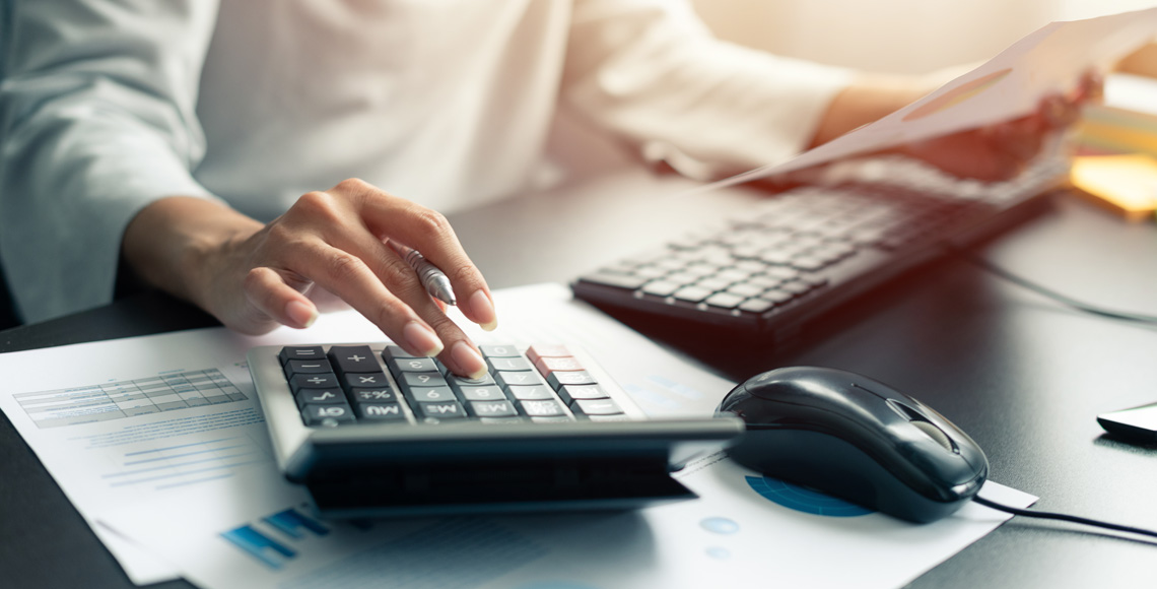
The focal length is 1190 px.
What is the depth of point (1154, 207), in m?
0.824
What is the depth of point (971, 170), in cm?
84.5
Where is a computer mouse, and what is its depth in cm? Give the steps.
Location: (856, 441)
Opposite edges: (724, 399), (982, 482)
Apparent span = √((982 − 724)² + (482 − 399)²) = 271 px
Actual span ≈ 9.9 cm
Distance = focal length × actual span / apparent span = 1190 × 9.9 / 271 = 43.5 cm
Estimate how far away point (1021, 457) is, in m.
0.470
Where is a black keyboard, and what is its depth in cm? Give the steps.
Location: (811, 251)
Opposite edges: (579, 297), (1061, 179)
Apparent span = √((1061 − 579)² + (297 − 179)²) = 496 px
Actual span ≈ 27.3 cm
Distance = focal length × actual span / apparent span = 1190 × 27.3 / 496 = 65.5 cm
